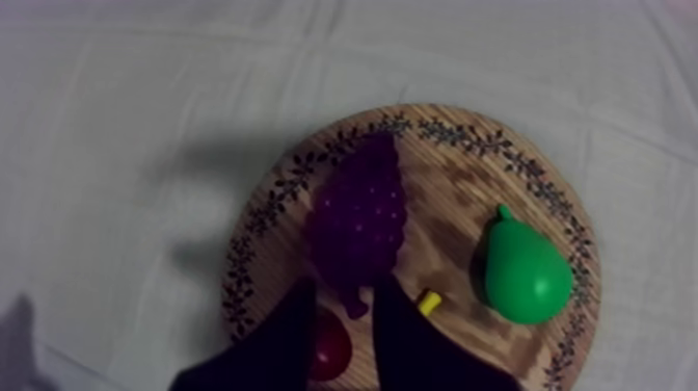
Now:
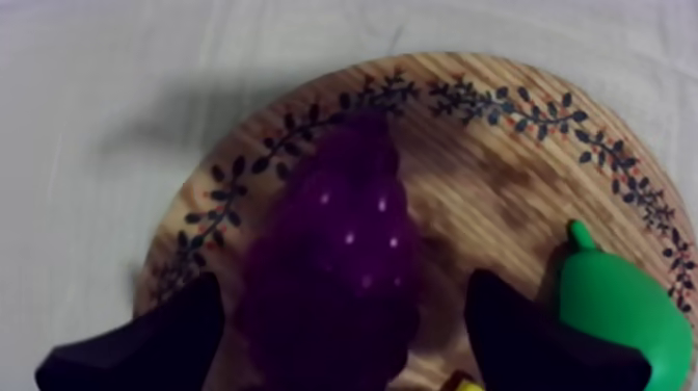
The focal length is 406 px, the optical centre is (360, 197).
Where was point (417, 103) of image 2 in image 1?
[410, 131]
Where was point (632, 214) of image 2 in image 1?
[540, 204]
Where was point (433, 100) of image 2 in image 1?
[420, 130]
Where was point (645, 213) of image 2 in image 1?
[550, 204]
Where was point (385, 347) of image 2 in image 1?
[385, 247]
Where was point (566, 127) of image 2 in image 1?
[497, 149]
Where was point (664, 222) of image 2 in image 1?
[564, 211]
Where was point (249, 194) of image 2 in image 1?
[315, 172]
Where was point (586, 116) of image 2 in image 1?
[511, 144]
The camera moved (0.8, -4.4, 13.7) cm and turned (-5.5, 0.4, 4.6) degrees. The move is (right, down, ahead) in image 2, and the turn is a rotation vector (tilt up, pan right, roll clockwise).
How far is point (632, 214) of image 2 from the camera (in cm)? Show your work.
Same point in image 1: (540, 204)
Lens distortion: too large to triangulate
Depth by eye ≈ 16.8 cm
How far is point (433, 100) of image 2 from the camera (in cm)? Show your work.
Same point in image 1: (420, 130)
Lens distortion: small
With the camera's turn undone = (420, 130) rotated by (5.5, -0.4, -4.6) degrees = (411, 85)
Parallax in x = 411 − 433 = -22 px
Pixels from centre = 411 − 360 = 51 px
Depth = (focal length × move right − pixels from centre × move ahead) ÷ parallax = (406 × 0.8 − 51 × 13.7) ÷ (-22) = (324.8 − 698.7) ÷ (-22) = -373.9 ÷ (-22) = 17.0 cm
